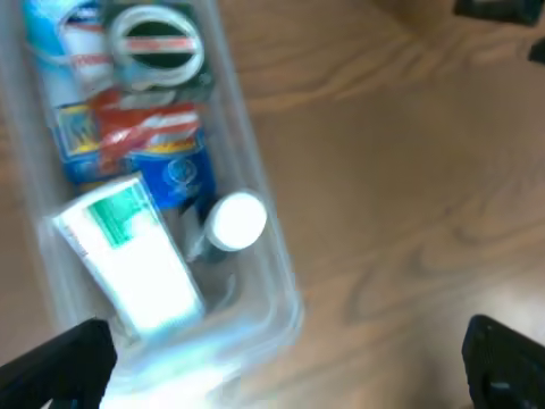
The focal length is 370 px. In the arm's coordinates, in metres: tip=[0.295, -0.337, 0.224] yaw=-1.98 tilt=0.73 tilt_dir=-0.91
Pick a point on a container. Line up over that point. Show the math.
Container: pixel (172, 369)
Spot straight below the gripper: (173, 292)
Gap right in the image ≈ 0.009 m
Gap up in the image ≈ -0.065 m
Image right, in the arm's axes = (cos(yaw), sin(yaw)) = (cos(-1.98), sin(-1.98)) = (-0.398, -0.917)
Image up, in the arm's axes = (-sin(yaw), cos(yaw)) = (0.917, -0.398)
Move = gap right × image right + gap up × image up = 0.009 × (-0.398, -0.917) + (-0.065) × (0.917, -0.398) = (-0.063, 0.018) m
Target = tip + move = (0.295, -0.337) + (-0.063, 0.018) = (0.232, -0.319) m
Distance to move = √((-0.063)² + 0.018²) = 0.066 m
Lined up before the move (within 0.02 m)? 0.066 ≥ 0.02, so no
